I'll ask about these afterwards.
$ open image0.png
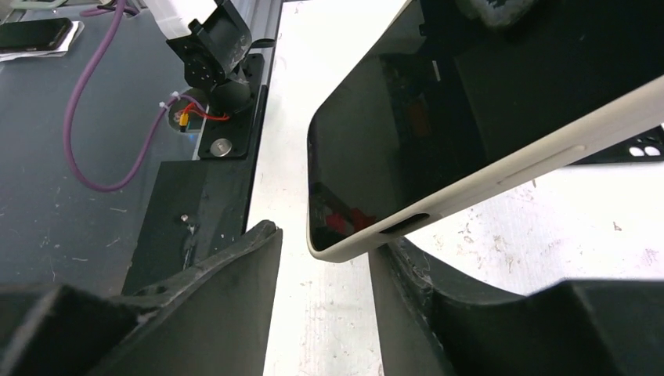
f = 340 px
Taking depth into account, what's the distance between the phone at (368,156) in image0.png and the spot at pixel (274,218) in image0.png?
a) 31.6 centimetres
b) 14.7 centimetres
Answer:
a)
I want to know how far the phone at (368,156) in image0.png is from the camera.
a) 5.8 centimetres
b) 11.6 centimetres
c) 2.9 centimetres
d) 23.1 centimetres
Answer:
b)
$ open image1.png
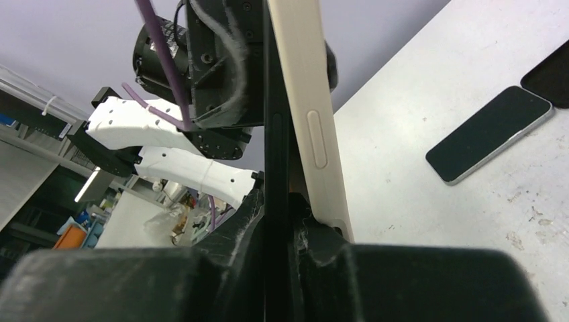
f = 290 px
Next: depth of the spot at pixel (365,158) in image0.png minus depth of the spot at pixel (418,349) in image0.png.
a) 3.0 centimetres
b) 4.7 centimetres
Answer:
b)
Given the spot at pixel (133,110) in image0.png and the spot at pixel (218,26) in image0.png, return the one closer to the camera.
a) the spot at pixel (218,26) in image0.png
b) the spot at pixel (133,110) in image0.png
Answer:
a)
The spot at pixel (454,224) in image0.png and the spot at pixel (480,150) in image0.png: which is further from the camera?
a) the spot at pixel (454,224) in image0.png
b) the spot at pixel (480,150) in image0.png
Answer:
a)
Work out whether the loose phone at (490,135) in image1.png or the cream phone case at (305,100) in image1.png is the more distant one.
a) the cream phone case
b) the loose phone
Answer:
b)
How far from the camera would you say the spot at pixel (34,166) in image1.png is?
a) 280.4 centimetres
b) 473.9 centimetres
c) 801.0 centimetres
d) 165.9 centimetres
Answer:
a)
